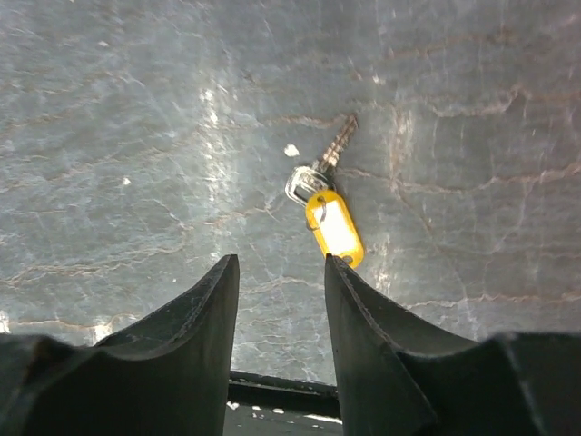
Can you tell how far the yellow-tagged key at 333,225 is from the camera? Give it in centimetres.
Around 21.4 centimetres.
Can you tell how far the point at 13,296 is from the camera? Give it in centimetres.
Around 26.5 centimetres.
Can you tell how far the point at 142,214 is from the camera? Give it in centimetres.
Around 23.2 centimetres.
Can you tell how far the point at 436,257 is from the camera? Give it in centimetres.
Around 21.7 centimetres.
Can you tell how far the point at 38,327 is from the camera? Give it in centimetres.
Around 27.1 centimetres.
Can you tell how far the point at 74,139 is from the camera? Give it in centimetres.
Around 22.1 centimetres.
